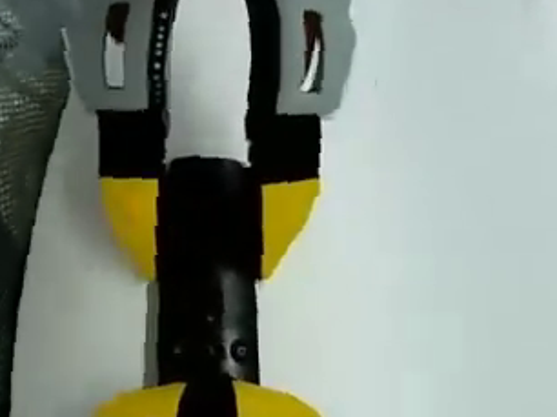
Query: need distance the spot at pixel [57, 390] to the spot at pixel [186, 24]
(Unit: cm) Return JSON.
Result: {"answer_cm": 23.7}
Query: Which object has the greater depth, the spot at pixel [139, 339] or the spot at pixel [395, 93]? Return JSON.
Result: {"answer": "spot at pixel [395, 93]"}
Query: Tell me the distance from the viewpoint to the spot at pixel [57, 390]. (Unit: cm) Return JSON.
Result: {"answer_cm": 12.1}
